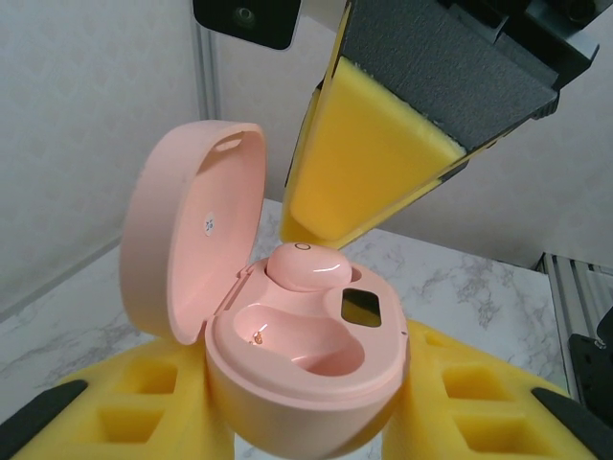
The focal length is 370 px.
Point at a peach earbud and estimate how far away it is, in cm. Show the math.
Pixel: (303, 267)
Edge pixels: (266, 267), (351, 267)
Size in pixels = 351 − 266 = 85 px
True size ≈ 2.0 cm
Distance = focal length × true size / size in pixels = 370 × 2.0 / 85 = 8.7 cm
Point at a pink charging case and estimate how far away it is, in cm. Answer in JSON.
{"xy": [307, 354], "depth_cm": 7.2}
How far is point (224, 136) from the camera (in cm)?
6.4
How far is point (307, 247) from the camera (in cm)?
9.2
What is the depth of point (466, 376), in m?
0.07
